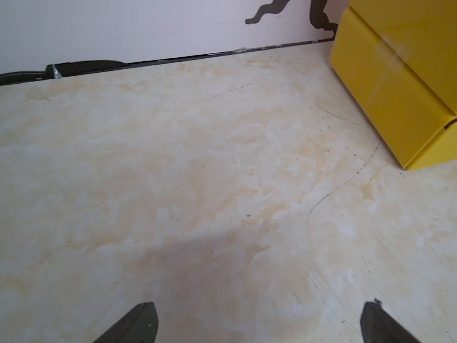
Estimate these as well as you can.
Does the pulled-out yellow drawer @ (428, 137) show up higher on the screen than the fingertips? Yes.
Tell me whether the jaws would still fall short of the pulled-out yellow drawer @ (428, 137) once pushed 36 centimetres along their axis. no
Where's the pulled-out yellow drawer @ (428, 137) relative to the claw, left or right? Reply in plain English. In the photo, the pulled-out yellow drawer @ (428, 137) is found to the right of the gripper.
